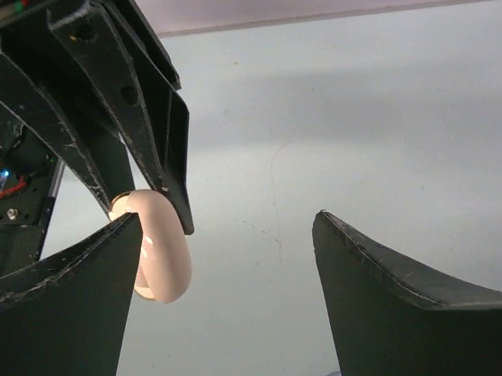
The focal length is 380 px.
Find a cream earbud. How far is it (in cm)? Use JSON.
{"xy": [163, 273], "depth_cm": 16.3}
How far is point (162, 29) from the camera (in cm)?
73.4
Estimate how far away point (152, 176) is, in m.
0.190
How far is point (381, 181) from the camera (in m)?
0.462
